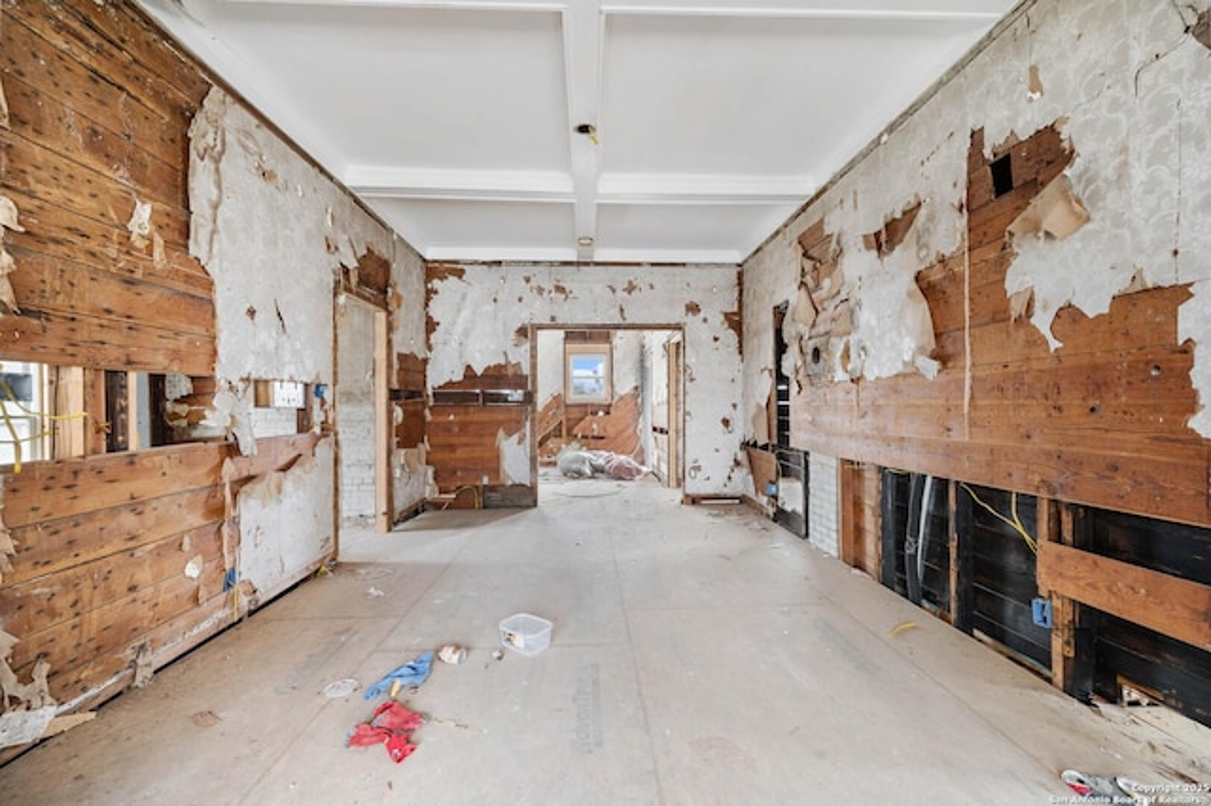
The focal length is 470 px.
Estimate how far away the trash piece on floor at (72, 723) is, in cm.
160.7
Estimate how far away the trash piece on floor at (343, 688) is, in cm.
185.2
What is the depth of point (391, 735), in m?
1.583
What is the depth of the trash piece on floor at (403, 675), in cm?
190.3
